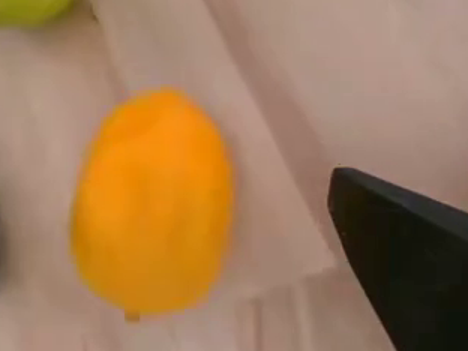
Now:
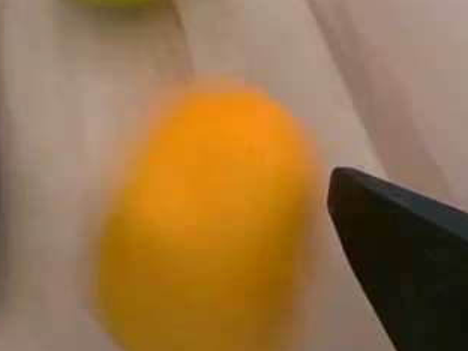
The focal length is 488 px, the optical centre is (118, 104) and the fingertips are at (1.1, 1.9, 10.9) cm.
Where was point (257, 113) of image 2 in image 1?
[174, 115]
